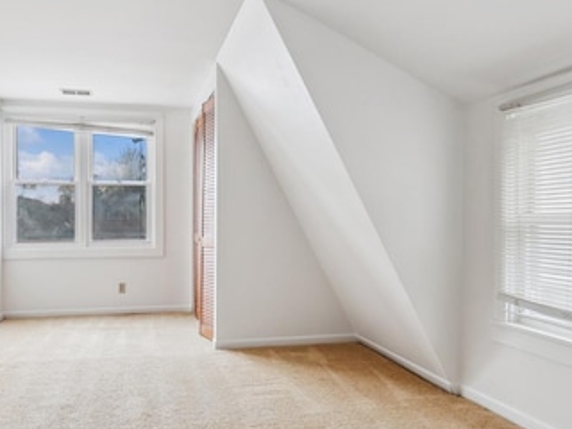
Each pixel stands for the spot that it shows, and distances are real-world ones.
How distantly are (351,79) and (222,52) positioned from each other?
1294mm

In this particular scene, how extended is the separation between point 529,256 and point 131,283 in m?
4.19

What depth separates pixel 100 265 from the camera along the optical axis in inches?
217

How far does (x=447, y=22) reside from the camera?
2.46 m

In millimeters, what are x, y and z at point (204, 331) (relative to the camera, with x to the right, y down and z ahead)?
(-751, 1057, 4536)

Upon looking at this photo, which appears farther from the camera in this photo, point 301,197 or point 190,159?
point 190,159

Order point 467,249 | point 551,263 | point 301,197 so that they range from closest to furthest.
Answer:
point 551,263, point 467,249, point 301,197

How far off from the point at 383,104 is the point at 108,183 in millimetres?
3717

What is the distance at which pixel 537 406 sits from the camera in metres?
2.64

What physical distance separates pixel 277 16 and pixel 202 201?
8.03 feet

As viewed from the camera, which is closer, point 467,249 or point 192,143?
point 467,249

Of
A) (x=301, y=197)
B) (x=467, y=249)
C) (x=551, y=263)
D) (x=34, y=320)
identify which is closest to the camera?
(x=551, y=263)

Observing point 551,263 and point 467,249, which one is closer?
point 551,263

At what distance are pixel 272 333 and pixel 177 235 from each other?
2.01 metres

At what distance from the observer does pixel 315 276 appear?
4.40 m

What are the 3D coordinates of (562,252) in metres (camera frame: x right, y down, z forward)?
(1.32, 0.19, 2.57)

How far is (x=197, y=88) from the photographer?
493cm

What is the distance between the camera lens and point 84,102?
5393 millimetres

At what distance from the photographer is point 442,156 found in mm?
3136

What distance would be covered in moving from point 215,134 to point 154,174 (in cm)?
175

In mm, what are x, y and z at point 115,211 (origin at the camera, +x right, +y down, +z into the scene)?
(-1977, -31, 5686)

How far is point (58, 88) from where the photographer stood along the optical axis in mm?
4799

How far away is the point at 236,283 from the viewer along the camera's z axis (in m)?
4.19
